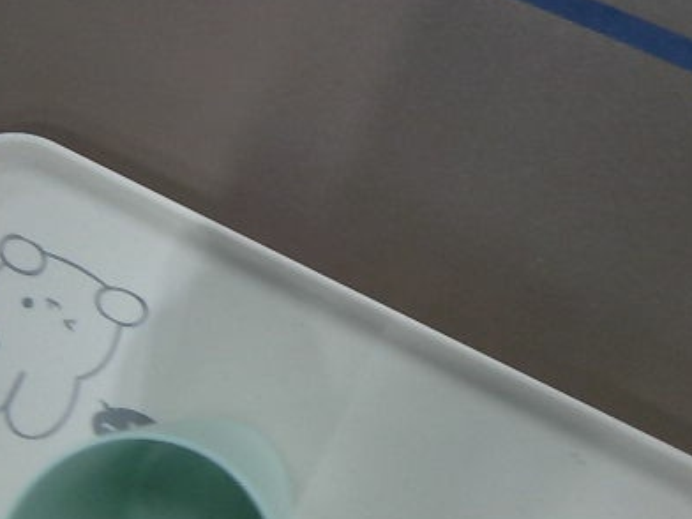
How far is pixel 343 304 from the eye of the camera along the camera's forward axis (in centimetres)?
28.0

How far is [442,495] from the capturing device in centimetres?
27.9

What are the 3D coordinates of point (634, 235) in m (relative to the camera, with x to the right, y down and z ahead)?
(0.097, -0.008, 0.282)

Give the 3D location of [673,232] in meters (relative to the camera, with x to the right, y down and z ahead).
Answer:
(0.109, -0.009, 0.281)

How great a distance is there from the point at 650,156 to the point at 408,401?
0.382ft

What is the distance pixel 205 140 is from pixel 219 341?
2.81 inches

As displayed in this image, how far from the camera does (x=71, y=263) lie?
285mm

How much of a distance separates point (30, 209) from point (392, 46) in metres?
0.142

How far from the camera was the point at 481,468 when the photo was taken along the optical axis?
27.8 cm

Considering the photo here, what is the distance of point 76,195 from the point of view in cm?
28.5

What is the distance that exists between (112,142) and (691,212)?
202 millimetres

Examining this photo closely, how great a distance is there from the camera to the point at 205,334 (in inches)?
11.11

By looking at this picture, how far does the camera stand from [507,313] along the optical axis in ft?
0.927

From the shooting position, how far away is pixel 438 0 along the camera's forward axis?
28.5 centimetres

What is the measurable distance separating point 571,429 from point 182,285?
139 mm

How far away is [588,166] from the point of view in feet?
0.926

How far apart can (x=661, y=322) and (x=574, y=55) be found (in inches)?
3.73

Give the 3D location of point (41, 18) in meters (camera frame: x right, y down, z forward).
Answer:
(-0.112, -0.089, 0.290)
